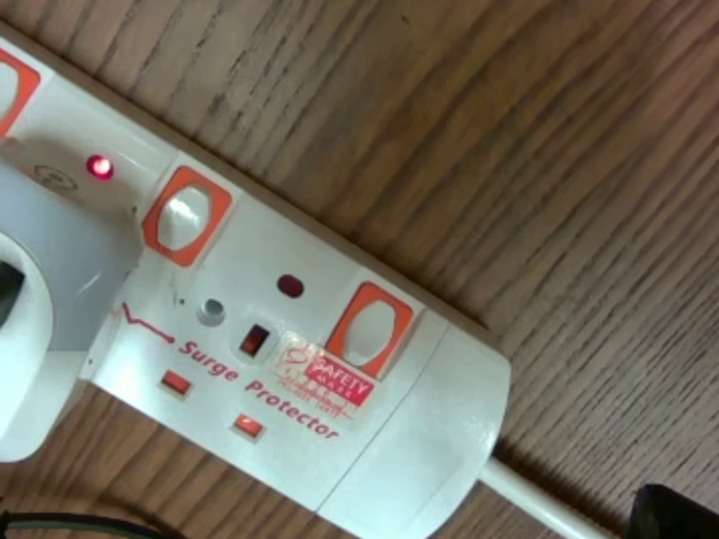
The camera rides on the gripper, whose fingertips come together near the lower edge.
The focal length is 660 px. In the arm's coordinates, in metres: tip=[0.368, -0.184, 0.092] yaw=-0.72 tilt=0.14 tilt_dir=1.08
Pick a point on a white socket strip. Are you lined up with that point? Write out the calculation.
White socket strip: at (273, 346)
Where the gripper would land: (322, 331)
Gap right in the picture: about -0.012 m
Gap up in the picture: about -0.004 m
Picture right, in the arm's axes = (cos(yaw), sin(yaw)) = (cos(-0.72), sin(-0.72)) = (0.752, -0.659)
Picture up, in the arm's axes = (-sin(yaw), cos(yaw)) = (0.659, 0.752)
Move = gap right * picture right + gap up * picture up = -0.012 * (0.752, -0.659) + (-0.004) * (0.659, 0.752) = (-0.012, 0.005) m
Target = tip + move = (0.368, -0.184) + (-0.012, 0.005) = (0.356, -0.179) m
Length of the move = sqrt((-0.012)^2 + 0.005^2) = 0.013 m
Lined up (within 0.02 m)? 0.013 < 0.02, so yes
